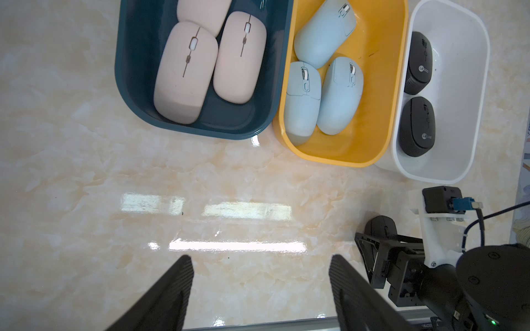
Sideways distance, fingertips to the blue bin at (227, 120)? left 2.0 inches
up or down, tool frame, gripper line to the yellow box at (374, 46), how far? up 4.3 inches
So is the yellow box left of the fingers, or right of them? right
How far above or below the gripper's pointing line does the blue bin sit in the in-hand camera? up 0.8 inches
